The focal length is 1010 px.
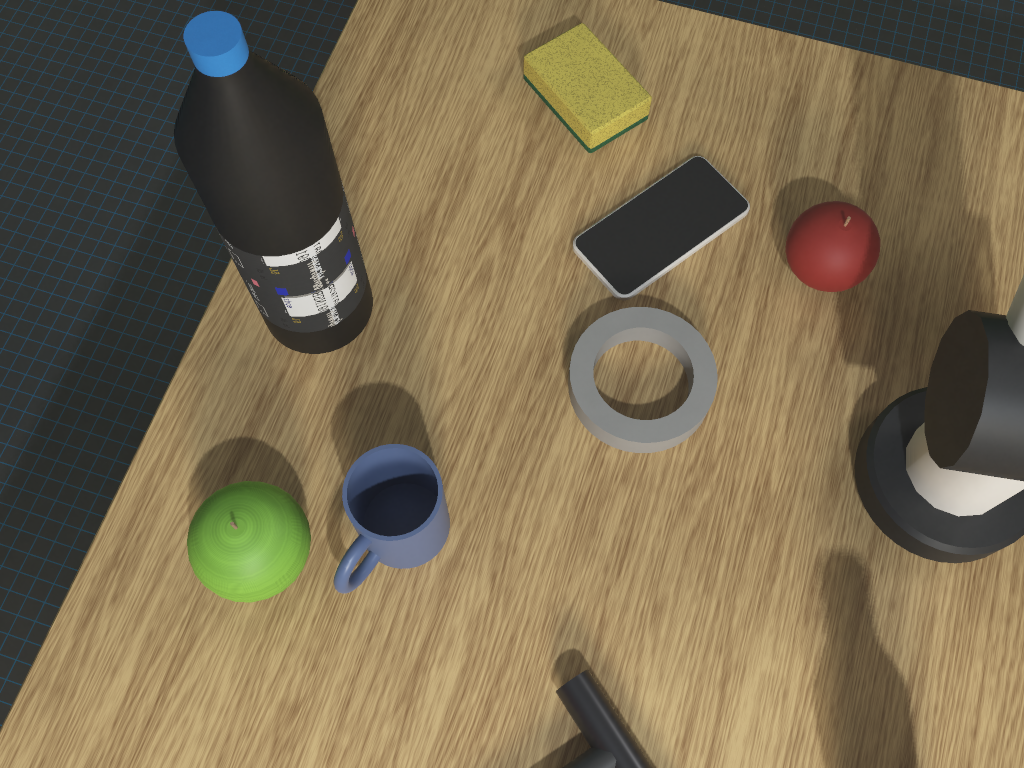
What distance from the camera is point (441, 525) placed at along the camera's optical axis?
695mm

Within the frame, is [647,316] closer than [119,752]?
No

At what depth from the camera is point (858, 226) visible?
0.767 metres

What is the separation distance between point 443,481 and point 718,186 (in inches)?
13.33

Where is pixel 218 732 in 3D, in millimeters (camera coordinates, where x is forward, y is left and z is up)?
(690, 200, -238)

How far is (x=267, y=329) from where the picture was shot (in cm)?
80.5

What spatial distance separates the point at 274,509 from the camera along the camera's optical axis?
0.678 metres

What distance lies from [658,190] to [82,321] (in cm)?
128.2

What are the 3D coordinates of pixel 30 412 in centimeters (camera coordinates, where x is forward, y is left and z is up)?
(171.4, 81.5, -4.8)

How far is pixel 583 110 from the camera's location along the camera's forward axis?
33.41 inches

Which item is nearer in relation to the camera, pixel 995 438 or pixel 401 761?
pixel 995 438

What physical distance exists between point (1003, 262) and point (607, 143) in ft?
1.116

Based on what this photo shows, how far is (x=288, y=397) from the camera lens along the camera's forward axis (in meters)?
0.783

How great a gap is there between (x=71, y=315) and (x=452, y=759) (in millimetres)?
1375

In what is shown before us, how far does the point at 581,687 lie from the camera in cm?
67.6

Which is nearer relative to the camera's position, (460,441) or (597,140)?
(460,441)

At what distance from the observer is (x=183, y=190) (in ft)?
6.173
